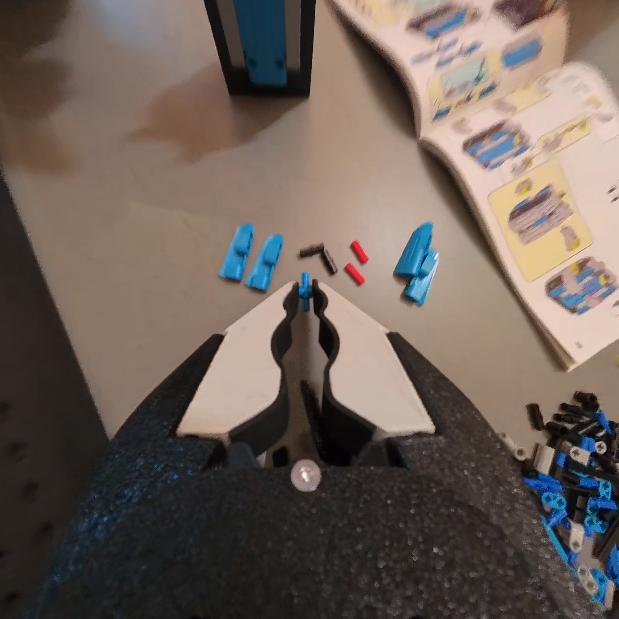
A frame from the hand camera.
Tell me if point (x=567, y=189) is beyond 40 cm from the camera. No
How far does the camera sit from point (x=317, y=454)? 15.8 cm
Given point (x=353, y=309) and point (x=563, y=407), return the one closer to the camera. Point (x=353, y=309)
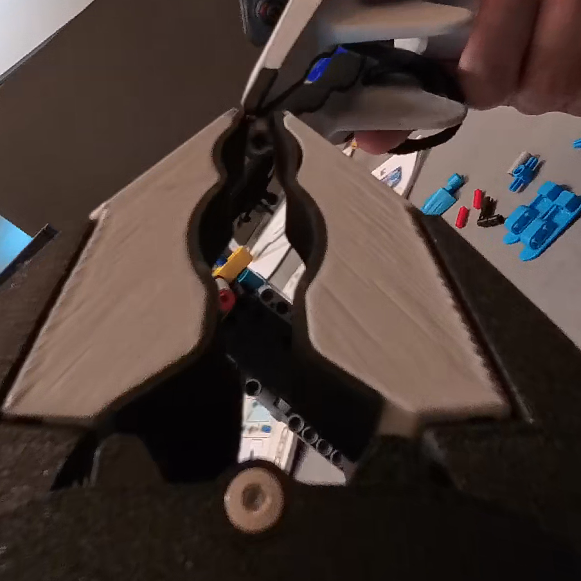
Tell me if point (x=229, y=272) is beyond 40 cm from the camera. No
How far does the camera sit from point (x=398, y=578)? 5.5 cm
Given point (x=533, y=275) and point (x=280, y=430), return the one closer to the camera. Point (x=533, y=275)
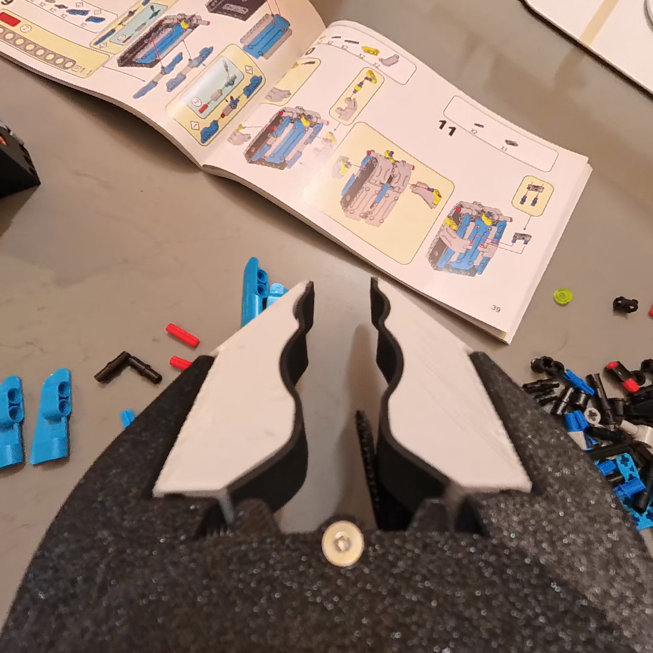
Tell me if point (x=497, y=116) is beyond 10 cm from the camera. Yes
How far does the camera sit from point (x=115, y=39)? 20.4 cm
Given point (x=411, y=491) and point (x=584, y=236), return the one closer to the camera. Point (x=411, y=491)
